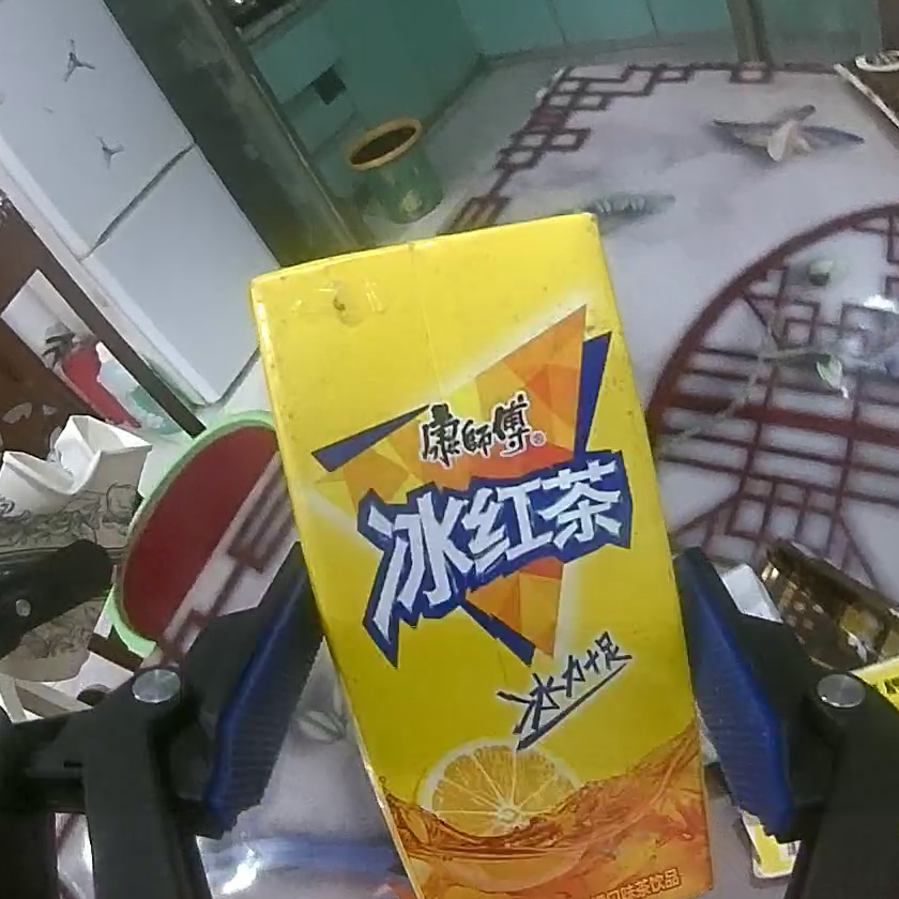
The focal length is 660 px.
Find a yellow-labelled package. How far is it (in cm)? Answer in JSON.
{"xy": [469, 469], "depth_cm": 10.1}
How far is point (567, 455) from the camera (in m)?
0.103
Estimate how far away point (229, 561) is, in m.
0.390
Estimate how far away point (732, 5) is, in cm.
90.8
